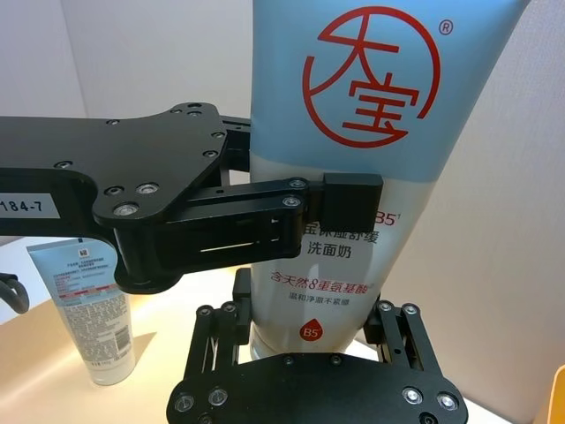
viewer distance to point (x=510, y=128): 264 mm.
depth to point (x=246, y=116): 420 mm.
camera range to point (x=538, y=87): 245 mm.
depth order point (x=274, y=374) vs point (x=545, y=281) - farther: Point (x=545, y=281).
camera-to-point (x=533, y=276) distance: 292 mm.
